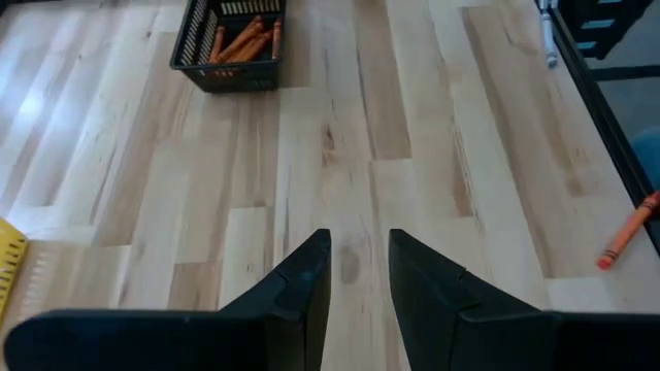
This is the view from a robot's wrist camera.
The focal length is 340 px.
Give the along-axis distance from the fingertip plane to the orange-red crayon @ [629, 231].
Estimated 14.7 cm.
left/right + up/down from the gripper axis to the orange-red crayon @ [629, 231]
The gripper should go 23.3 cm right and 7.0 cm down.
